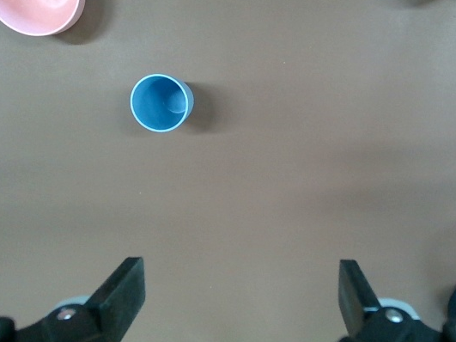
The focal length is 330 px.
what's the forward distance to the blue cup at (162, 100) from the fingertips along the gripper's axis
Answer: 396 mm
Move the end effector until it points at the blue cup at (162, 100) — how far in each direction, sideways and vertical?
Answer: Left 156 mm and up 91 mm
